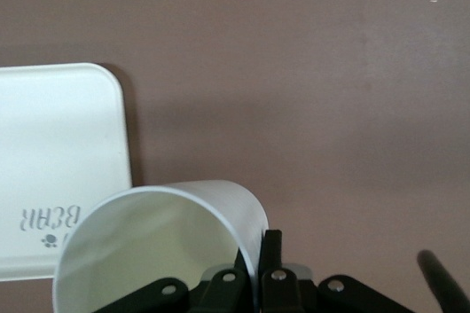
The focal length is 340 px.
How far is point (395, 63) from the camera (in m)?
0.351
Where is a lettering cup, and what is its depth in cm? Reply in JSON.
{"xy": [146, 234], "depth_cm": 19.4}
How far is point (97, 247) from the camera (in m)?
0.161
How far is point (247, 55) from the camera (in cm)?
34.8
